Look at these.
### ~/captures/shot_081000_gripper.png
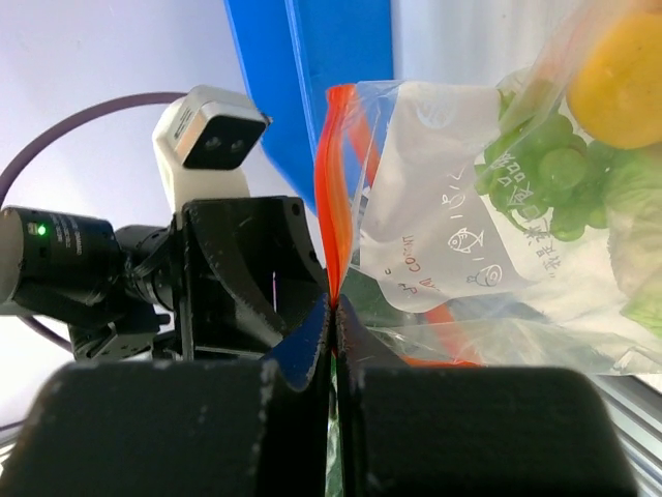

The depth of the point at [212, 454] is 31 millimetres.
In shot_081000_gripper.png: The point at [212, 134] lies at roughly 222 millimetres from the camera.
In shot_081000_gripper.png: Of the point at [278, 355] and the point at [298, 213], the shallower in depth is the point at [278, 355].
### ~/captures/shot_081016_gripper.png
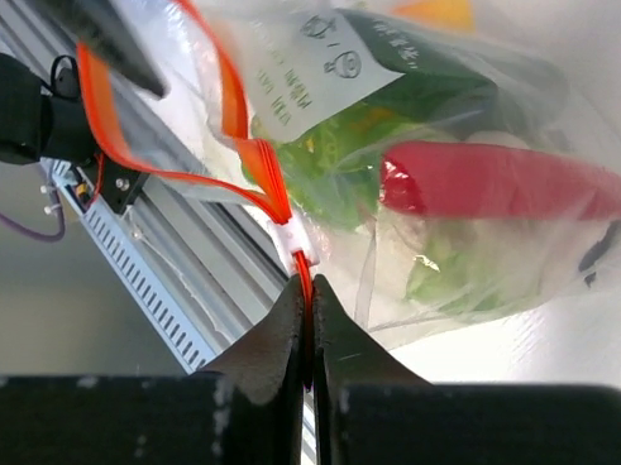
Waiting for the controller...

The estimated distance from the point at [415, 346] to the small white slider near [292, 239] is 230 millimetres.
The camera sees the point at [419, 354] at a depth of 349 millimetres.
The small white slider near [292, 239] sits 151 millimetres from the camera.
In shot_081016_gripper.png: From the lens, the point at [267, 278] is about 423 millimetres away.
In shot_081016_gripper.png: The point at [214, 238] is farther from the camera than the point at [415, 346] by 105 millimetres.
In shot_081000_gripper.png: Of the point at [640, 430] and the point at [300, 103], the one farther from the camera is the point at [300, 103].
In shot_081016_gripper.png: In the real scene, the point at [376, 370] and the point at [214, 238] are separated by 378 millimetres, point to point.
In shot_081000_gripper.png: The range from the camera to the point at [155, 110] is 683 millimetres.
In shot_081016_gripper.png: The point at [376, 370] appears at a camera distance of 93 millimetres.
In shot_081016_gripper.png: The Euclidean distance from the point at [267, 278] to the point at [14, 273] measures 395 millimetres.
